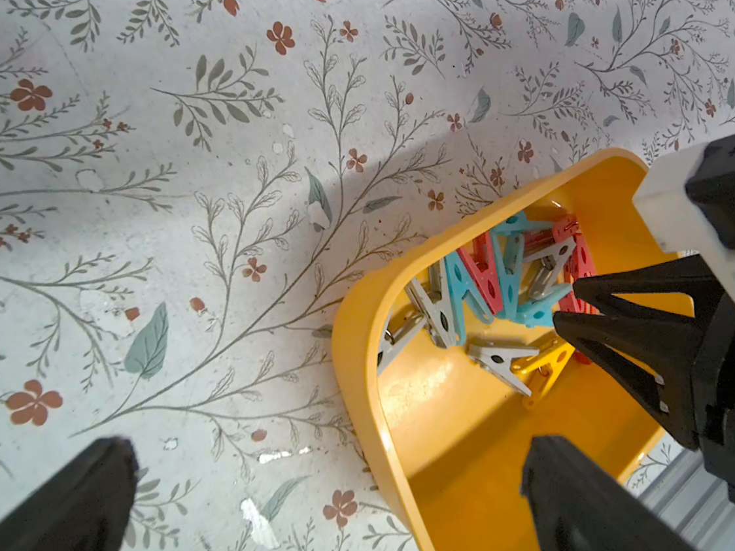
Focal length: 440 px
How far must I push the gripper forward so the fingertips line up with the red clothespin at column 483, row 271 (millimetres)?
~179 mm
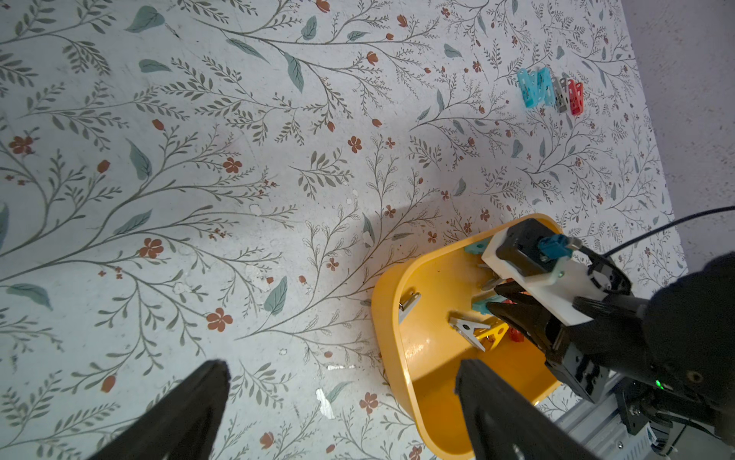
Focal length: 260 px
How far must I push the gripper forward so the fingertips line up with the shallow yellow plastic storage box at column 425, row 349 (millimetres)?
~134 mm
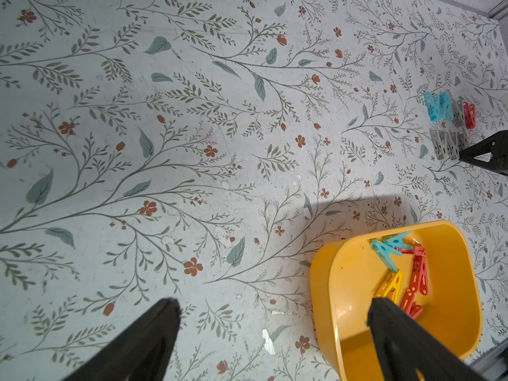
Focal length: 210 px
How far must I push the gripper forward so the fingertips line up with the teal clothespin at column 382, row 249 (millimetres)?
~185 mm
